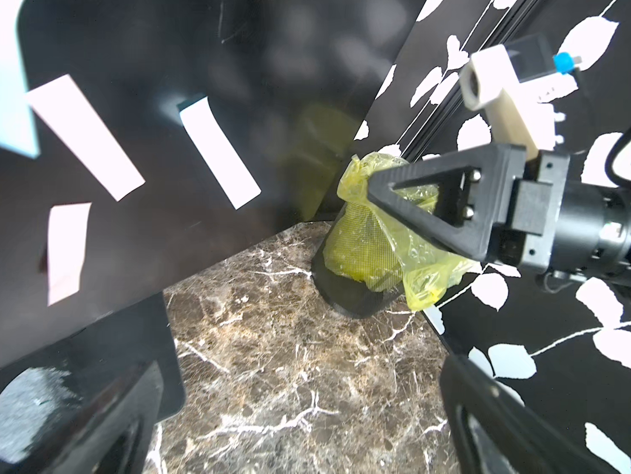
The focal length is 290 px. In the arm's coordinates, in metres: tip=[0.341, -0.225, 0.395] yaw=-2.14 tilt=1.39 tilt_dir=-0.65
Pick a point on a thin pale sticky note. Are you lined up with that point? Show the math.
Thin pale sticky note: pixel (59, 102)
Spot straight below the gripper: below the image
Gap right in the image ~ -0.124 m
Gap up in the image ~ 0.094 m
Image right, in the arm's axes = (cos(yaw), sin(yaw)) = (cos(-2.14), sin(-2.14)) = (-0.539, -0.842)
Image up, in the arm's axes = (-sin(yaw), cos(yaw)) = (0.842, -0.539)
Move = gap right * image right + gap up * image up = -0.124 * (-0.539, -0.842) + 0.094 * (0.842, -0.539) = (0.146, 0.054) m
Goal = tip + move = (0.341, -0.225) + (0.146, 0.054) = (0.487, -0.171) m
Length of the move = sqrt(0.146**2 + 0.054**2) = 0.156 m
Lined up (within 0.02 m)? 0.156 >= 0.02, so no
